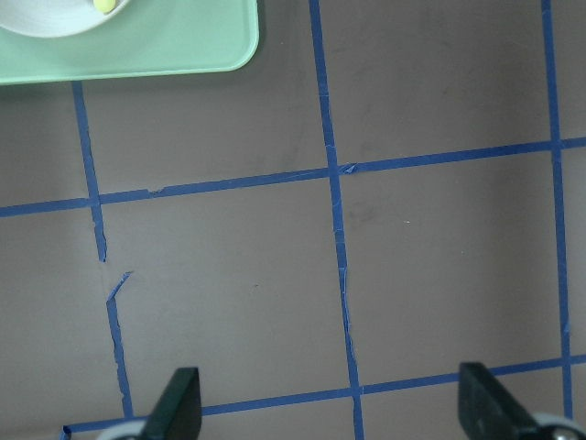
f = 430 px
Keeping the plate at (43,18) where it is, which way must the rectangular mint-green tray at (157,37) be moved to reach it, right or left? left
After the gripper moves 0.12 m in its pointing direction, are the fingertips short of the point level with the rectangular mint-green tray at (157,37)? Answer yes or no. yes
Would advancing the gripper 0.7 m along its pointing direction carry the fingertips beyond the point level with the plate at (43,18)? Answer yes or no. yes
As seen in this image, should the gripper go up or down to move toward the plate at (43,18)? up
